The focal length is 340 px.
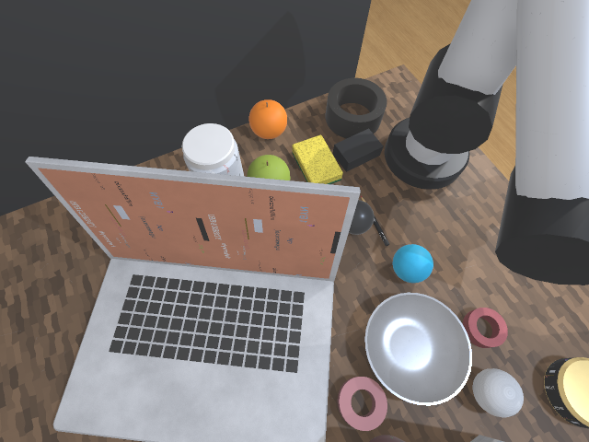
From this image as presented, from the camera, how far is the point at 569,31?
0.299 meters

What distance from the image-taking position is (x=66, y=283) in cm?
52.5

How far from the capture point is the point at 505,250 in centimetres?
38.9

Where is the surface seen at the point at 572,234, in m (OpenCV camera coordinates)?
(0.269, 0.013, 0.328)

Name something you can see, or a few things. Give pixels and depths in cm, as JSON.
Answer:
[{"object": "laptop", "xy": [203, 303], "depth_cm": 50.2}, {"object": "sponge", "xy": [317, 161], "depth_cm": 59.8}, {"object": "bowl", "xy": [418, 349], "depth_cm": 48.6}]

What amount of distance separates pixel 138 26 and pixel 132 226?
37.5 centimetres

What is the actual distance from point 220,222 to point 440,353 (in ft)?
1.172

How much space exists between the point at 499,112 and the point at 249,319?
68.89 inches

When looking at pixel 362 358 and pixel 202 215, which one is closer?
pixel 202 215

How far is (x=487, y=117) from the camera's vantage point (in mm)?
441

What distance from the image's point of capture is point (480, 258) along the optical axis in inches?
21.67

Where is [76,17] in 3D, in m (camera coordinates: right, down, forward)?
(-0.341, -0.318, 0.533)

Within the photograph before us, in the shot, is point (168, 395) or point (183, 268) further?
point (183, 268)

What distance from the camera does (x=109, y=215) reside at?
425mm

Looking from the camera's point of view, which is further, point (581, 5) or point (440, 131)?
point (440, 131)

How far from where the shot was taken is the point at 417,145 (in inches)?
22.33

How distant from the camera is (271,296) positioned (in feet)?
1.663

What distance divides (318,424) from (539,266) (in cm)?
33.0
